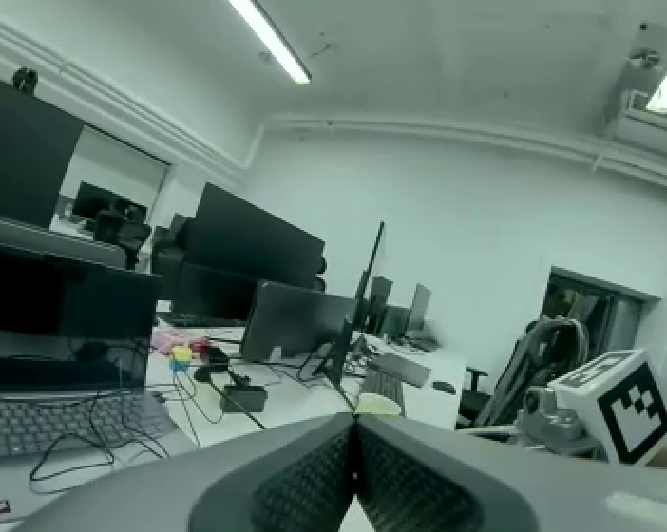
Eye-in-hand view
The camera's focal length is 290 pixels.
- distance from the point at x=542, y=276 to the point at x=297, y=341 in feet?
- ~7.8 ft.
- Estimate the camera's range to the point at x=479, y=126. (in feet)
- ~8.0 ft.
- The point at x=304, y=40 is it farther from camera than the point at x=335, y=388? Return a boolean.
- True
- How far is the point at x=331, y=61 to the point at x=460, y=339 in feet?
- ~10.3 ft.
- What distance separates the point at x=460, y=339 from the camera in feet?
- ~8.0 ft.
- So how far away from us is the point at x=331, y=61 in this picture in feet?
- ~9.0 ft.
